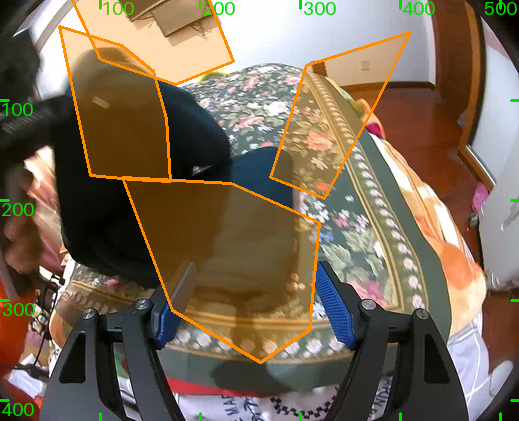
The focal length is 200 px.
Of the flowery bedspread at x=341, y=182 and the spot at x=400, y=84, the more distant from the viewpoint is the spot at x=400, y=84.
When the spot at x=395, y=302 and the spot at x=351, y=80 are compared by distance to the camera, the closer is the spot at x=395, y=302.
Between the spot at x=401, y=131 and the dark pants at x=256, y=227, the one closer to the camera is the dark pants at x=256, y=227.
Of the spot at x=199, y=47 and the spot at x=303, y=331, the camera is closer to the spot at x=303, y=331.
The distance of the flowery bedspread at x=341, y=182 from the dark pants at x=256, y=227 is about 142 mm.
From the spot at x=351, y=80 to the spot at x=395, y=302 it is 1903 mm.
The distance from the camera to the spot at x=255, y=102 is 440 mm.
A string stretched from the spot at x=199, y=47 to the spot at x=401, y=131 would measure 1541 mm.
